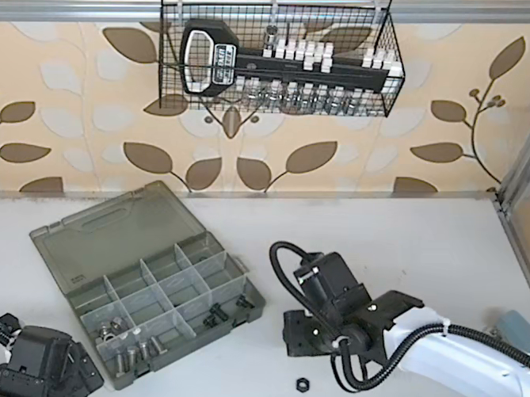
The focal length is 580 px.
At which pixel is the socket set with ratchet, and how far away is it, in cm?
(280, 73), 85.2 cm
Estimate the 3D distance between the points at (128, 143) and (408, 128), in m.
0.549
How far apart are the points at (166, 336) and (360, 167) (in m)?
0.542
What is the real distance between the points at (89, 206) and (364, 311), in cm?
70.1
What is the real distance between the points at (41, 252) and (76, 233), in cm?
9.0
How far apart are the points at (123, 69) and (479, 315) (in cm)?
76.4
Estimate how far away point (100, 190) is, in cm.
126.0
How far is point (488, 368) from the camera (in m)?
0.534
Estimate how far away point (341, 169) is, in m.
1.211
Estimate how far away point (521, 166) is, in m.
1.181
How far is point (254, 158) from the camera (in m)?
1.190
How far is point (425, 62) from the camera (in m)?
1.031
